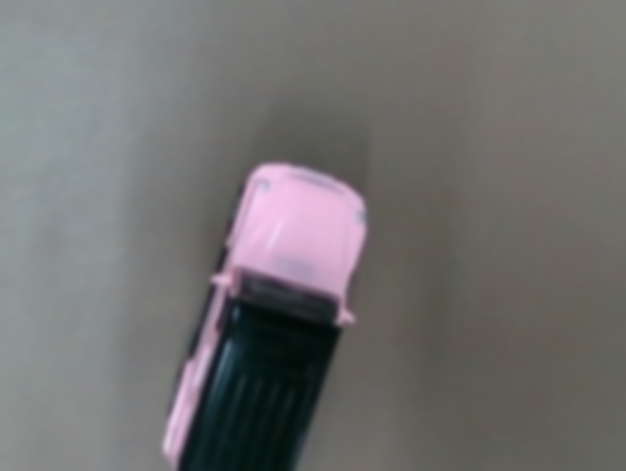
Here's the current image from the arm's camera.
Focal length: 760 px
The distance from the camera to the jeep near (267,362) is 10.8 inches.
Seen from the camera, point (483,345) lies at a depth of 13.4 inches.
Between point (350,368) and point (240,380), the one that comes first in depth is point (240,380).
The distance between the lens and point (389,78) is 12.6 inches.
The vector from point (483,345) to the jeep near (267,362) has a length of 4.6 inches.
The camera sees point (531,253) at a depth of 13.4 inches.
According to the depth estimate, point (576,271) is 13.6 inches from the camera.
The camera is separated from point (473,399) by 13.5 inches.
